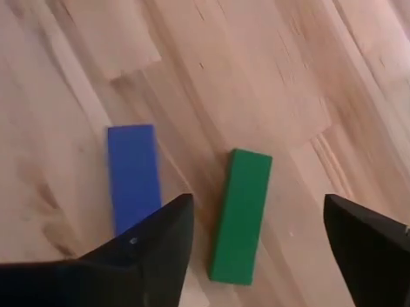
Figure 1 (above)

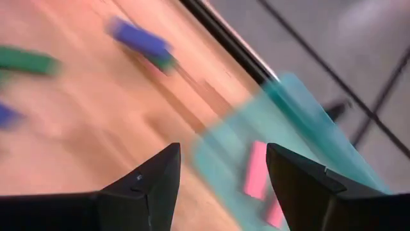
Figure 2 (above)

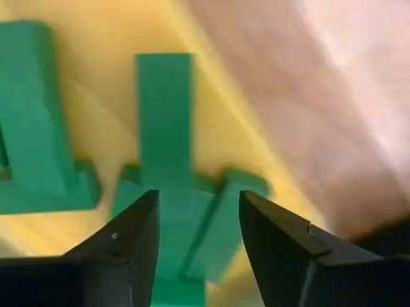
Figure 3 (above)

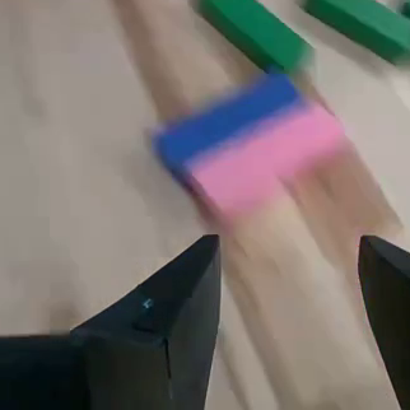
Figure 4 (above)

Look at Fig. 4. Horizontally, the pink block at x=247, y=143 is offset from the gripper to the left.
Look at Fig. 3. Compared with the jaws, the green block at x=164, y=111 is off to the left.
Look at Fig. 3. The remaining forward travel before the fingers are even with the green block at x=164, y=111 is 0.022m.
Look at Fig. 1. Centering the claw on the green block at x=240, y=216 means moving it 0.010m left and 0.031m down.
